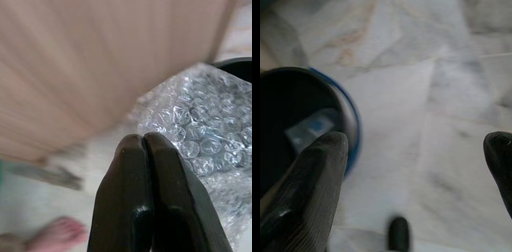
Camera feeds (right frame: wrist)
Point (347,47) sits 31.2 in from the camera.
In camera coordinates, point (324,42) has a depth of 32.1 in.
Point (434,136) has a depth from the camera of 27.2 in.
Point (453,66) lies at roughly 28.8 in from the camera.
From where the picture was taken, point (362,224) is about 26.2 in away.
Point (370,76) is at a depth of 29.3 in.
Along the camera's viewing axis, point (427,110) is 27.7 in out.
